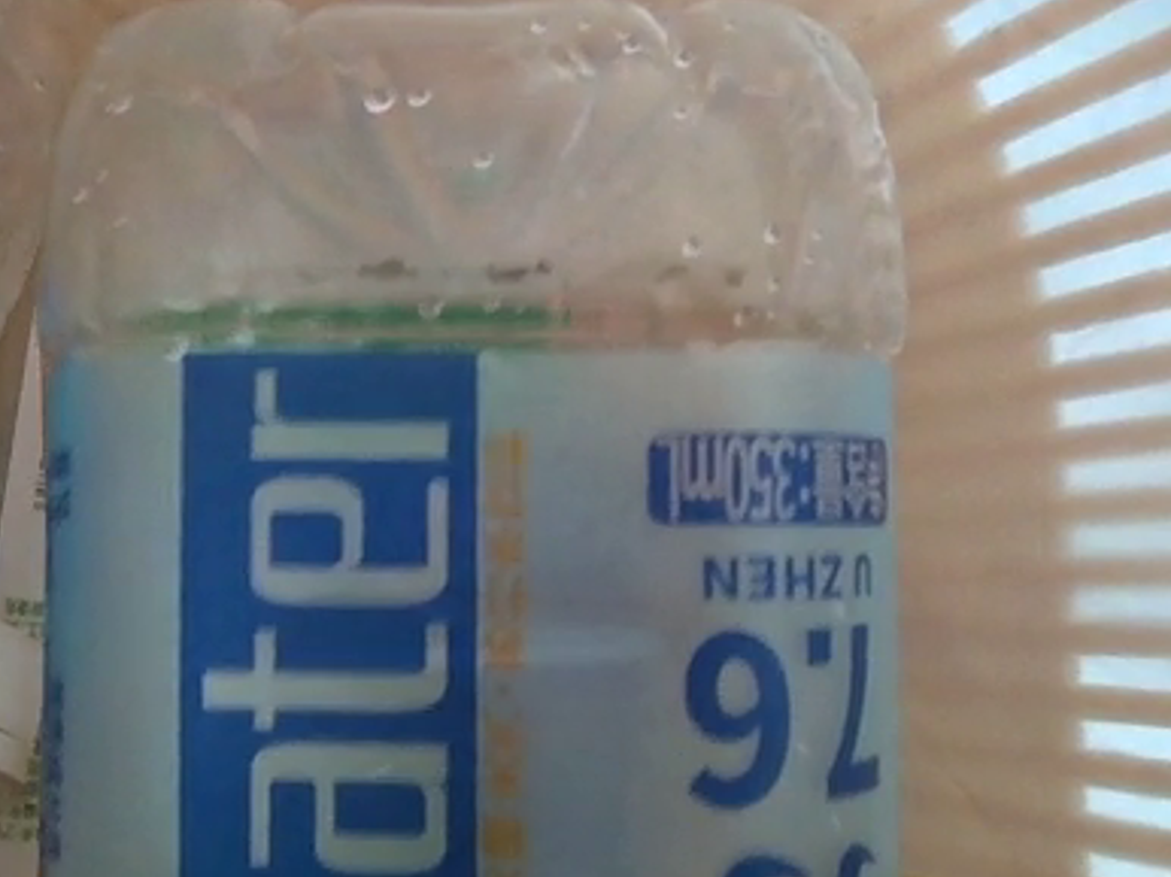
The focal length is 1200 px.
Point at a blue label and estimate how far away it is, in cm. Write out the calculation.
Position in the image: (332, 471)
Endpoints: (179, 783), (474, 785)
Size in the image = √((474 - 179)² + (785 - 783)²) = 295 px
Actual size ≈ 1.5 cm
Depth = focal length · actual size / size in the image = 1200 · 1.5 / 295 = 6.1 cm
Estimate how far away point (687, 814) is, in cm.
6.1
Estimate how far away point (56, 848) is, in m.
0.07
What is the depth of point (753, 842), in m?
0.06
